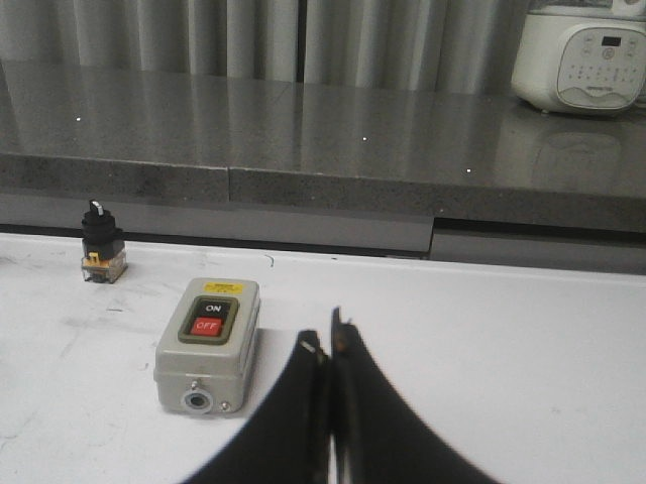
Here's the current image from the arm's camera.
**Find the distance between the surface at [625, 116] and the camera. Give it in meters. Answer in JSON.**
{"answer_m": 0.926}

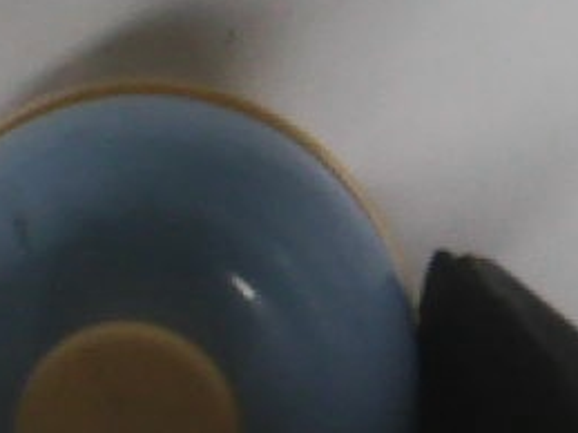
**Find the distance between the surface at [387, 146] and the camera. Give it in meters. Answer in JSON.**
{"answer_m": 0.169}

